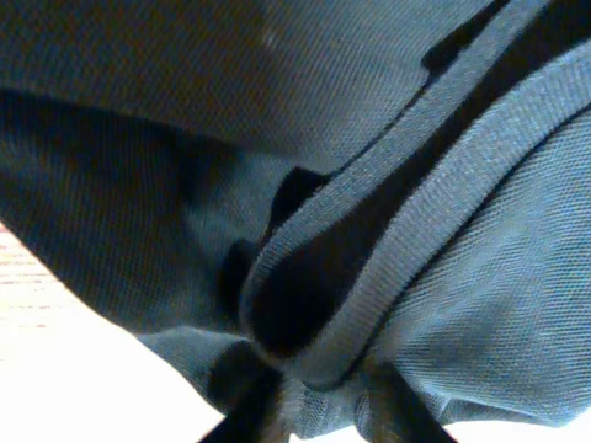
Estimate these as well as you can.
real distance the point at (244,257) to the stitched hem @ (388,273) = 0.036 m
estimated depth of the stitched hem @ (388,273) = 0.084 m
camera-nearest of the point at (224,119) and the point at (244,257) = The point at (224,119)
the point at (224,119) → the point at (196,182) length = 0.020 m
